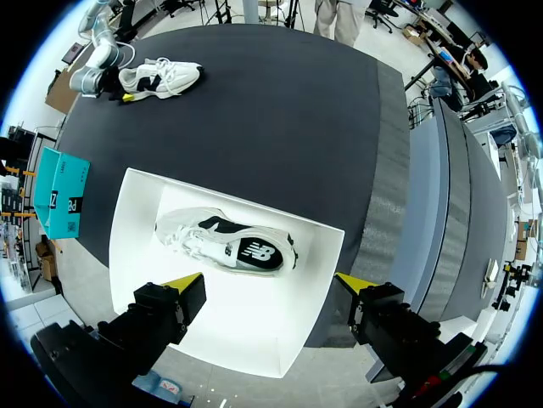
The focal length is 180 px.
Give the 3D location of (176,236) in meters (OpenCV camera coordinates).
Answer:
(-0.170, 0.052, 0.295)

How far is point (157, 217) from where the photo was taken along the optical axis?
37.3cm

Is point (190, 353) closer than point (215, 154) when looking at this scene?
Yes

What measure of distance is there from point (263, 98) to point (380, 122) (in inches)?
13.03

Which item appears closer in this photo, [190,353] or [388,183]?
[190,353]

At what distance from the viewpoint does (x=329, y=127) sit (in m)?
0.390

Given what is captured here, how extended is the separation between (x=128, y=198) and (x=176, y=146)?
0.186 m

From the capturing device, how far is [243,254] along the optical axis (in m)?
0.331

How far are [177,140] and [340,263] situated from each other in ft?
1.616

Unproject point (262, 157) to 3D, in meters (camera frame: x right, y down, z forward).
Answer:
(-0.016, -0.112, 0.385)

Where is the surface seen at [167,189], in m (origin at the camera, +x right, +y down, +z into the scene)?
(-0.243, -0.044, 0.376)

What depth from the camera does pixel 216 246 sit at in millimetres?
285

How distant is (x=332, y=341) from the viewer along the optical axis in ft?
1.204

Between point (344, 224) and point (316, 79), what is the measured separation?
40.1 cm

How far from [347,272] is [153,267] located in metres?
0.473

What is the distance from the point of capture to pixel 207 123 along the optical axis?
0.387 m

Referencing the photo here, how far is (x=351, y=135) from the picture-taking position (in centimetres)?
39.0

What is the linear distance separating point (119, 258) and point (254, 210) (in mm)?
313

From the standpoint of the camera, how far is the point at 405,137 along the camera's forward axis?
0.395 m

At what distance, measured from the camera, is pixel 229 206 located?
37.7cm
